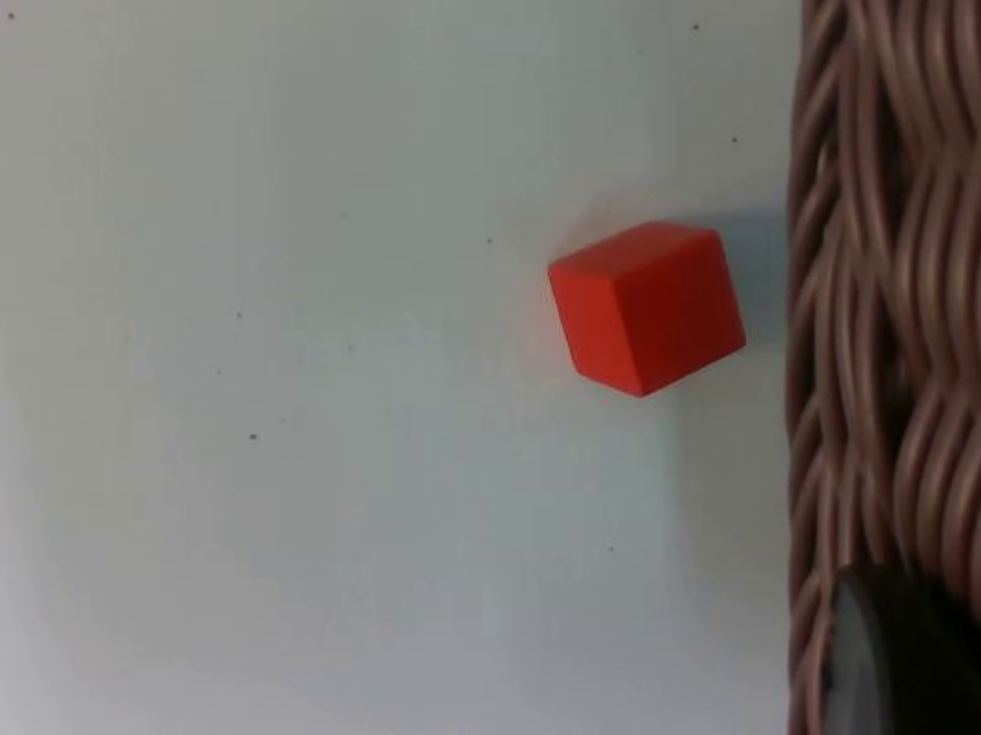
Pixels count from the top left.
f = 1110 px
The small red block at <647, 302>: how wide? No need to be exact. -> 39 mm.
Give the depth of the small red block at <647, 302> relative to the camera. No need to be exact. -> 237 mm.
